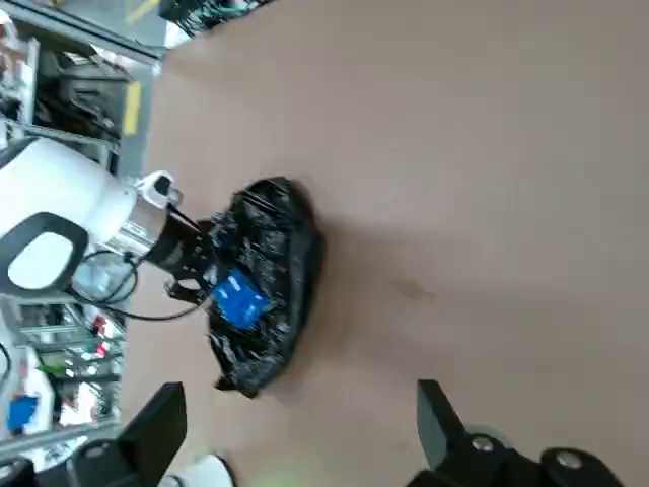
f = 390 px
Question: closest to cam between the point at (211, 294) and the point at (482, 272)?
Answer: point at (482, 272)

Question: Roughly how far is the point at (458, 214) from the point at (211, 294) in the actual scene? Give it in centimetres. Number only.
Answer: 34.3

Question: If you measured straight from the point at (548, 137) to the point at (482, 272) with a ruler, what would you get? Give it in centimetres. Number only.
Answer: 16.0

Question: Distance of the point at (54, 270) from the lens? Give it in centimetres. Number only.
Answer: 41.2

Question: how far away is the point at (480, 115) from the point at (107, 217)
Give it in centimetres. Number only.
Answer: 44.5

